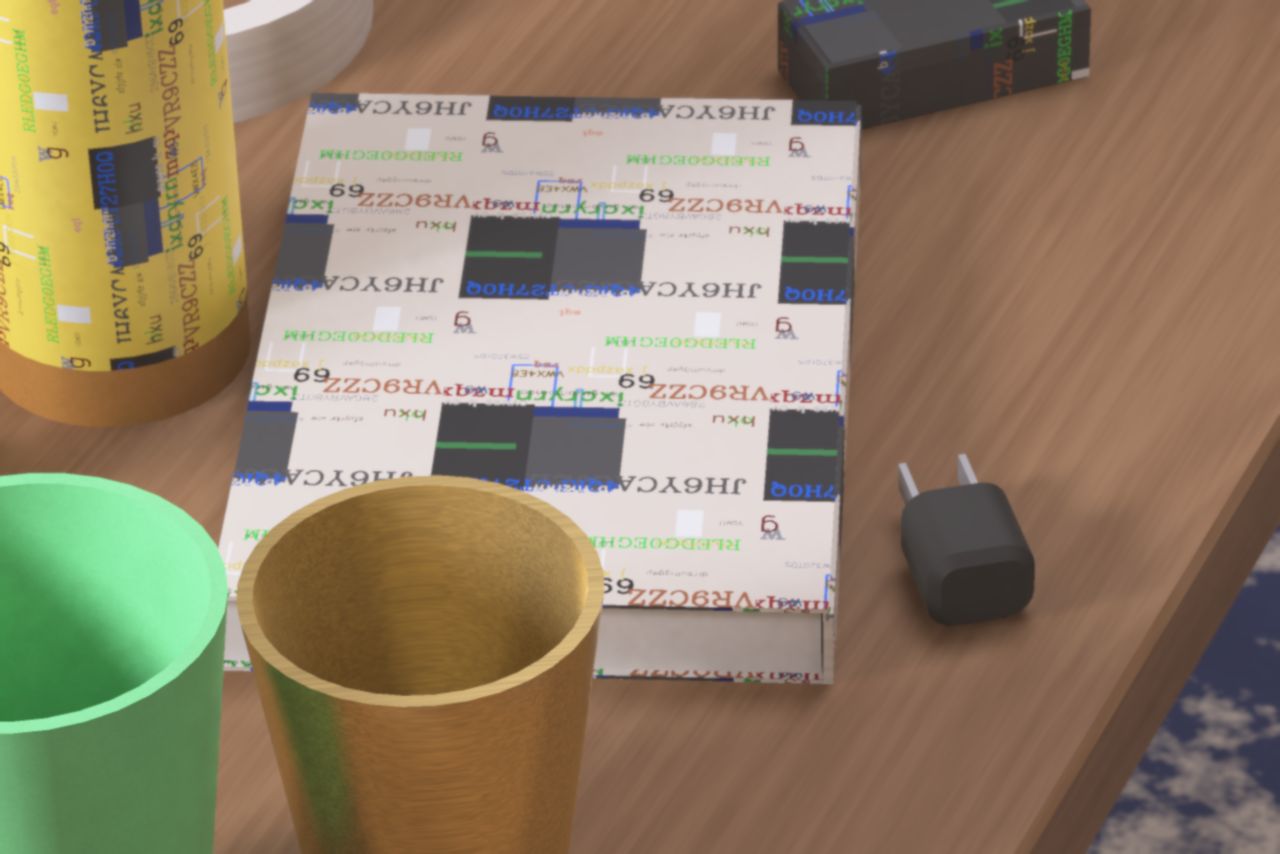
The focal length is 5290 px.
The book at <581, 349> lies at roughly 1114mm from the camera.
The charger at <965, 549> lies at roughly 1058mm from the camera.
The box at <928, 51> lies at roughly 1205mm from the camera.
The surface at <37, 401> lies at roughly 1130mm from the camera.
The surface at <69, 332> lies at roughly 1114mm from the camera.
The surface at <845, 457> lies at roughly 1112mm from the camera.
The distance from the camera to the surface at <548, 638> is 988mm.
